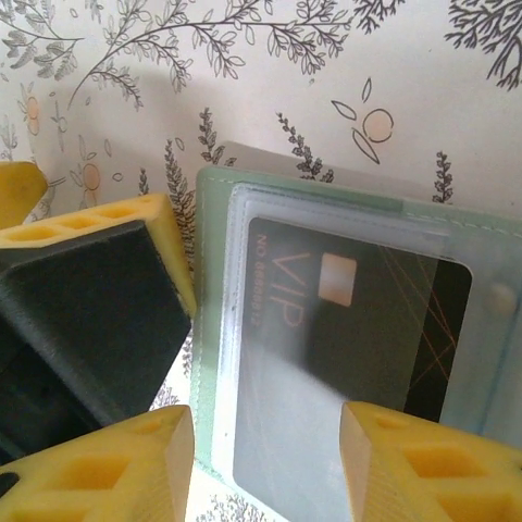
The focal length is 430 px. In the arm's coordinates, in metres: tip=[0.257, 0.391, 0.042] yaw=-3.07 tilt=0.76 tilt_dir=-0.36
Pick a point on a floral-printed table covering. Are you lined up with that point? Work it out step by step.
Floral-printed table covering: pixel (472, 100)
Where the gripper would land if lowered vertically: (316, 391)
Error right in the image ≈ 0.032 m
Error up in the image ≈ 0.067 m
Image right, in the arm's axes = (cos(yaw), sin(yaw)) = (cos(-3.07), sin(-3.07)) = (-0.997, -0.072)
Image up, in the arm's axes = (-sin(yaw), cos(yaw)) = (0.072, -0.997)
Move = error right × image right + error up × image up = 0.032 × (-0.997, -0.072) + 0.067 × (0.072, -0.997) = (-0.027, -0.069) m
Goal = tip + move = (0.257, 0.391) + (-0.027, -0.069) = (0.230, 0.322) m
Length of the move = √((-0.027)² + (-0.069)²) = 0.074 m
Lined up (within 0.02 m)? 0.074 ≥ 0.02, so no
